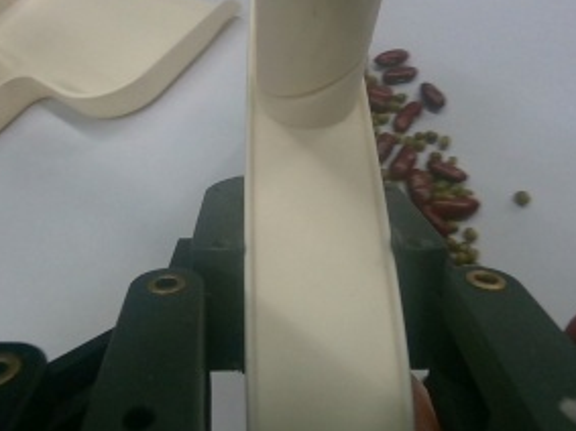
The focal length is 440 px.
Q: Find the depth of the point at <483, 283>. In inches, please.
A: Around 2.9in.
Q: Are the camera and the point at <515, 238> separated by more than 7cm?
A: Yes.
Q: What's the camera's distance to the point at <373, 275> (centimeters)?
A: Around 7.7cm.
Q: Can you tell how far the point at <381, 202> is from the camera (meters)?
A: Around 0.084m.
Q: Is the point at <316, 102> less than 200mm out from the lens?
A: Yes.
